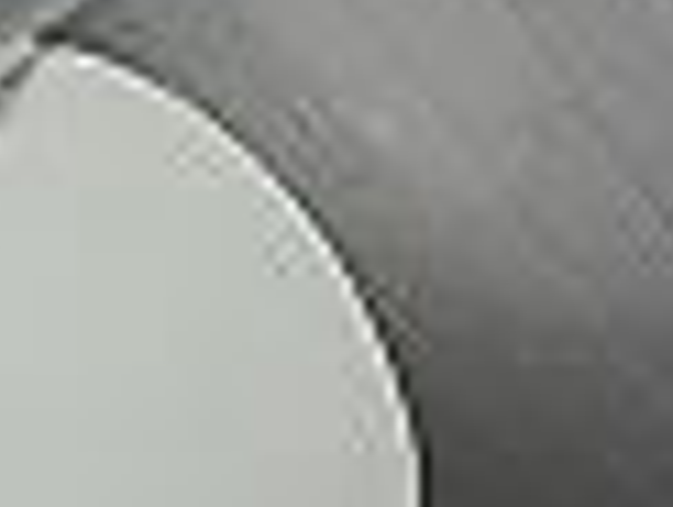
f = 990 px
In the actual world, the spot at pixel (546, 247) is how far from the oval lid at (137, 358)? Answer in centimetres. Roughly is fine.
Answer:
32
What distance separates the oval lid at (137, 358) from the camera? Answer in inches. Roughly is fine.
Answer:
24
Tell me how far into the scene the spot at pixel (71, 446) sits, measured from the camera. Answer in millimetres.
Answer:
563
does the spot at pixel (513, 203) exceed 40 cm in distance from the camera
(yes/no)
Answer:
yes
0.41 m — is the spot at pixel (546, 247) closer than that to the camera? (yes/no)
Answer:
no
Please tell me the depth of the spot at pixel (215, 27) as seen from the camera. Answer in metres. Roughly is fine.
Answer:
0.71
